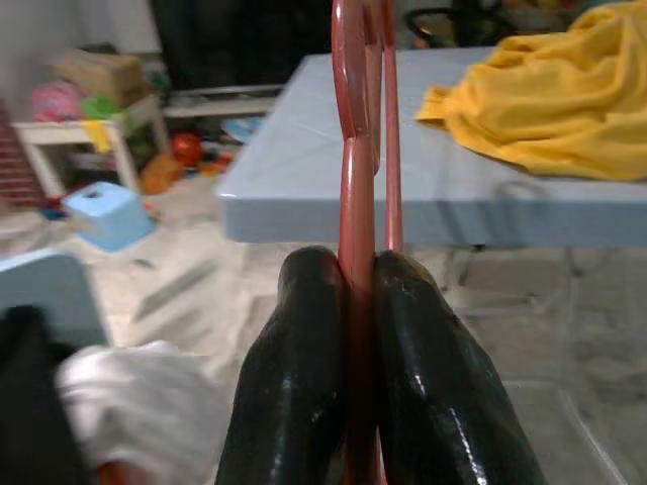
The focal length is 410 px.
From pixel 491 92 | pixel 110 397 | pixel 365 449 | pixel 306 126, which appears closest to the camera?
pixel 365 449

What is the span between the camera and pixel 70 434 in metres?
0.278

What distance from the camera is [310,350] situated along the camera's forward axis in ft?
0.203

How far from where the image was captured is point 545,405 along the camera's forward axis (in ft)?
3.134

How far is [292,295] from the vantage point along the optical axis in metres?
0.072

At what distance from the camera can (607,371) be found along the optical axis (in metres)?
1.030

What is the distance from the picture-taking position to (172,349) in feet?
1.312

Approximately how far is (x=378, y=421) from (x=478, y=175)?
315 mm

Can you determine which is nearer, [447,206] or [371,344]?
[371,344]

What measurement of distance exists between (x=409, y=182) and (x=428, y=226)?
44mm

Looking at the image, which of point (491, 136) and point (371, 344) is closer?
point (371, 344)

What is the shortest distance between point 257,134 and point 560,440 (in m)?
0.904

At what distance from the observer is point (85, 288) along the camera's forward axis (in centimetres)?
50.5

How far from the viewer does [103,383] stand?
31.8 cm

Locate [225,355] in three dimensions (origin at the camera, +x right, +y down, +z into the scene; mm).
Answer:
(-286, 315, 1140)

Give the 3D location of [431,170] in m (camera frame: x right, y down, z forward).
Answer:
(0.089, -0.062, 0.360)

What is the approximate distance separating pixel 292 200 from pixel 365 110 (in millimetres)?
225

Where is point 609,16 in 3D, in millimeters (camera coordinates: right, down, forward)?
(261, -211, 386)

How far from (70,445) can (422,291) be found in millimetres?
303

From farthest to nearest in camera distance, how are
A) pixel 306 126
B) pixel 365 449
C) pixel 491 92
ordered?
1. pixel 306 126
2. pixel 491 92
3. pixel 365 449

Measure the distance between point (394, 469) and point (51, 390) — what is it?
0.328 m

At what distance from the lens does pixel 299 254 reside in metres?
0.085
